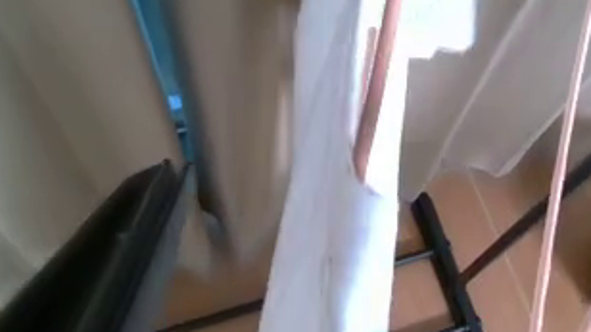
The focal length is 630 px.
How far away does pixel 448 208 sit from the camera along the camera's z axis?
135.4cm

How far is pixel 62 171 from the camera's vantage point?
2.688 ft

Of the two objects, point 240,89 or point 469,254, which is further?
point 469,254

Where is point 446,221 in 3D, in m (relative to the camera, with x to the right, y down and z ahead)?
(0.331, 0.122, 1.339)

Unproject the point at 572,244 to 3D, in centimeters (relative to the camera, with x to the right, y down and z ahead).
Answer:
(61.6, 17.4, 132.2)

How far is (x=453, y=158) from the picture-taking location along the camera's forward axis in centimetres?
124.7

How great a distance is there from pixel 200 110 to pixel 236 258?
0.570 meters

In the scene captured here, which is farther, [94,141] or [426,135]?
[426,135]

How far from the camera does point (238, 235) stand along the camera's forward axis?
1.108 m

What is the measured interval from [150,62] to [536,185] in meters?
1.040

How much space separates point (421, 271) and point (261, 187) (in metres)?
0.484

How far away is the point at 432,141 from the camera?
104.6 cm

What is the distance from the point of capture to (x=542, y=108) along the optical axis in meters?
1.050

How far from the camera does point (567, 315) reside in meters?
1.246

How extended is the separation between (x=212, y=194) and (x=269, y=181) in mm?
88

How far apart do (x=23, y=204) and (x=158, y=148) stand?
190mm

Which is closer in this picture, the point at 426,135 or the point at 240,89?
the point at 240,89

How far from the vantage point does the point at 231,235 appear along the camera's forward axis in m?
1.114

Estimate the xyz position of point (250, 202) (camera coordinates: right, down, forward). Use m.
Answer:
(-0.068, 0.058, 0.991)

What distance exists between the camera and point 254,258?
4.084ft

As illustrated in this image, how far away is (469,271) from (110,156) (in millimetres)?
675
